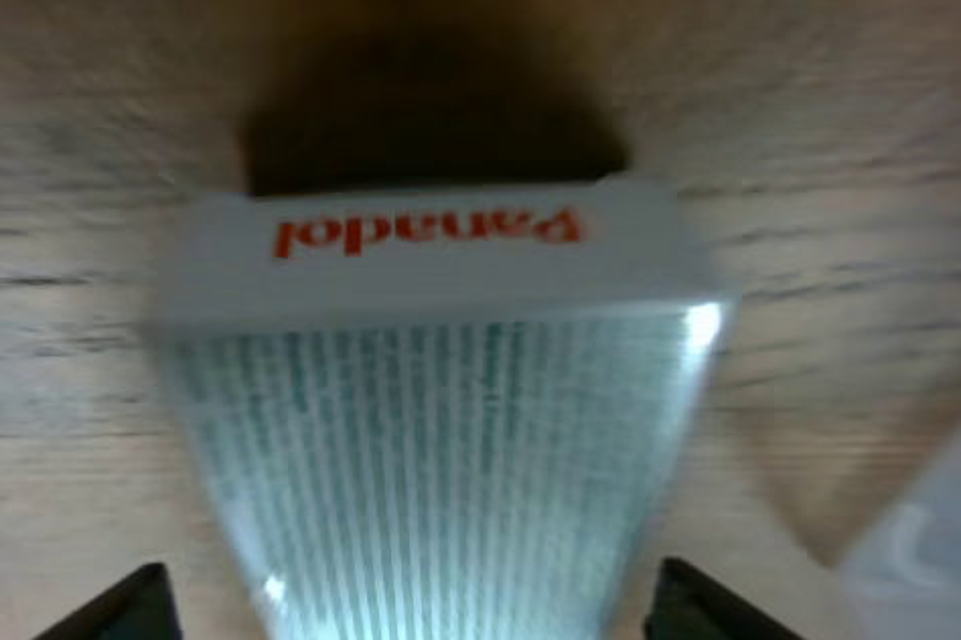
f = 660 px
How much should the claw move across and up or down to aim at the box @ (432, 349)?
Options: right: 0.2 centimeters, down: 4.7 centimeters | right: 0.2 centimeters, up: 4.7 centimeters
right: 0.2 centimeters, up: 4.7 centimeters
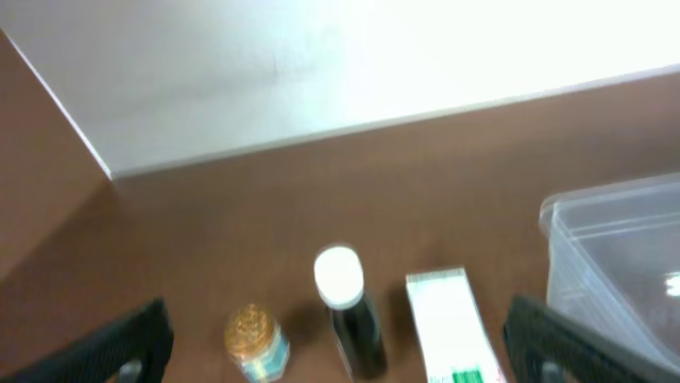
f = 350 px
How much should the claw move across and up or down to aim at the small jar?
Options: left: 6.4 centimeters, up: 14.5 centimeters | left: 6.4 centimeters, down: 14.5 centimeters | right: 6.4 centimeters, down: 14.5 centimeters | right: 6.4 centimeters, up: 14.5 centimeters
left: 6.4 centimeters, down: 14.5 centimeters
